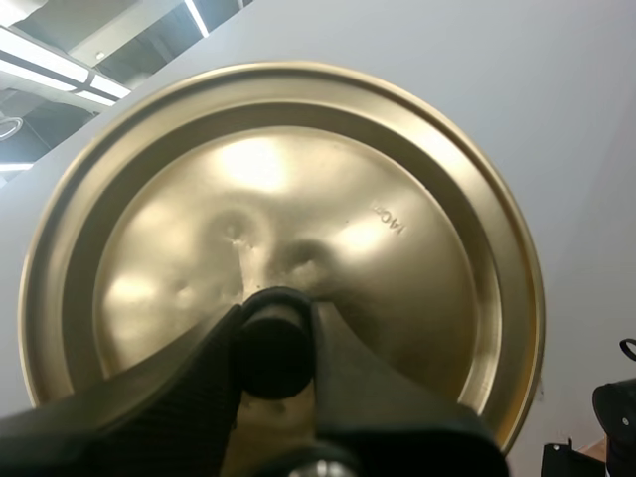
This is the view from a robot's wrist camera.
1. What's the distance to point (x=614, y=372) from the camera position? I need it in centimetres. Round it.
57 cm
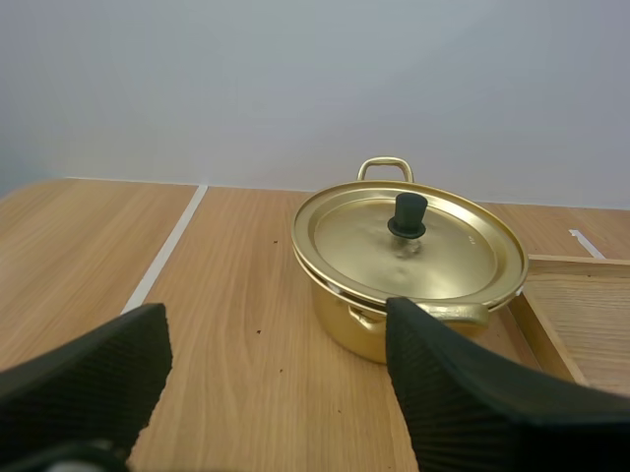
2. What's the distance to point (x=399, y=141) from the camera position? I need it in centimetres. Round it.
45 cm
